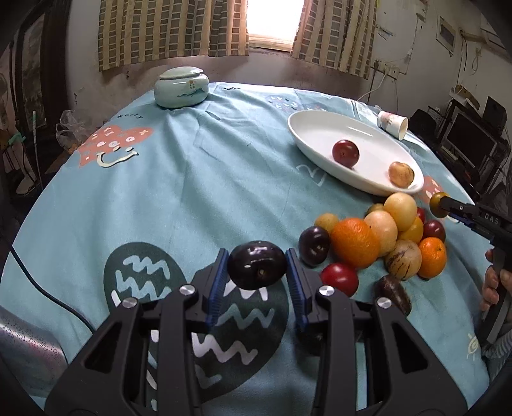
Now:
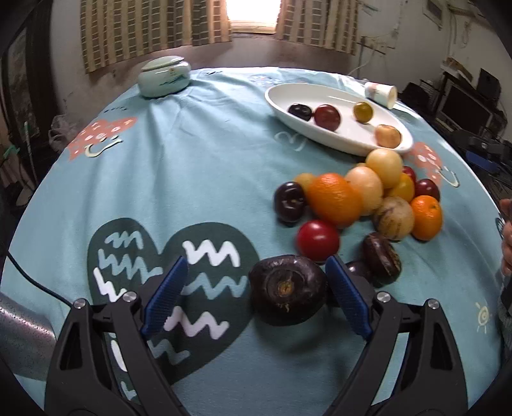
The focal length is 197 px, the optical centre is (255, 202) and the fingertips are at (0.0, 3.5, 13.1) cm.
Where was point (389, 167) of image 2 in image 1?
[405, 212]
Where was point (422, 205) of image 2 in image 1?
[429, 248]
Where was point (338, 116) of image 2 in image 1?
[356, 152]
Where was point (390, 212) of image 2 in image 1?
[401, 255]
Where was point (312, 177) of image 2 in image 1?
[334, 218]
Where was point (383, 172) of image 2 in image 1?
[400, 216]
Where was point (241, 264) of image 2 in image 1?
[268, 298]
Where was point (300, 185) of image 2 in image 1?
[325, 228]
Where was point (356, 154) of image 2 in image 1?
[372, 193]
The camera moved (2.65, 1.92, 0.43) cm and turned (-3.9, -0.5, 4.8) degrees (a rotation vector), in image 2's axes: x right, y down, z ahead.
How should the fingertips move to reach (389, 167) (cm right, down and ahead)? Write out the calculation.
Same point in image 1: (405, 212)
Lens distortion: too large to triangulate
Depth by eye ≈ 14.8 cm
Right of the camera ≈ 12.2 cm
Down from the camera ≈ -3.3 cm
From the fingertips = (right, down, depth) - fingertips = (12.2, -3.3, 14.8) - (0.0, 3.5, 13.1) = (12.2, -6.8, 1.7) cm
Between the fingers? no
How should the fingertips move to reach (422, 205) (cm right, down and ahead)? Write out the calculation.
Same point in image 1: (429, 248)
Lens distortion: too large to triangulate
Depth by eye ≈ 13.9 cm
Right of the camera ≈ 16.0 cm
Down from the camera ≈ 0.3 cm
From the fingertips = (right, down, depth) - fingertips = (16.0, 0.3, 13.9) - (0.0, 3.5, 13.1) = (16.0, -3.2, 0.8) cm
Between the fingers? no
